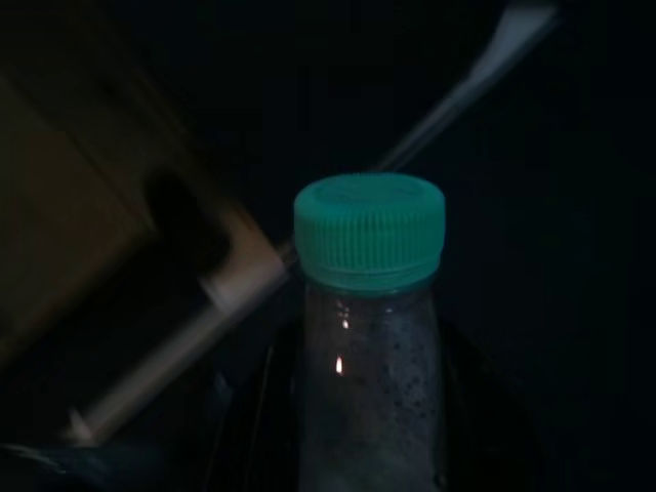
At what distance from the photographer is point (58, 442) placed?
0.645 metres

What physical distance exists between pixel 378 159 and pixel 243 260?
0.288 metres

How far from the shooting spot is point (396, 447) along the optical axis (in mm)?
79

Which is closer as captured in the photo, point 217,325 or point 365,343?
point 365,343

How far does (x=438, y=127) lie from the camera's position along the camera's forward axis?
29.08 inches

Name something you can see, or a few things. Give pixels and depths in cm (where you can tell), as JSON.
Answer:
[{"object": "green cap", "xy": [370, 231], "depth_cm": 6.9}, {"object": "clear bottle", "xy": [372, 349]}]

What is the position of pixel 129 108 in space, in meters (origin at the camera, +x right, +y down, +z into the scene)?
(-0.389, -0.260, 0.817)

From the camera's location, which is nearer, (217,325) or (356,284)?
(356,284)

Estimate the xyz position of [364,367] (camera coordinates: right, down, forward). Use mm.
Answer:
(7, 24, 77)

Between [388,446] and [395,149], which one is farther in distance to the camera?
[395,149]

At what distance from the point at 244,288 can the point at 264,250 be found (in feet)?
0.230

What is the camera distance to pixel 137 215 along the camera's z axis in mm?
747

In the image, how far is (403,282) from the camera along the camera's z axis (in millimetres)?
73

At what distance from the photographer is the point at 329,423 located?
82 mm

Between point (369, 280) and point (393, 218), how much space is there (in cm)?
1.2

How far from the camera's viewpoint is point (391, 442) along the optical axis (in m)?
0.079

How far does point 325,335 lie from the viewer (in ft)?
0.259

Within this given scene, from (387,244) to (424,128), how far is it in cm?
71.7
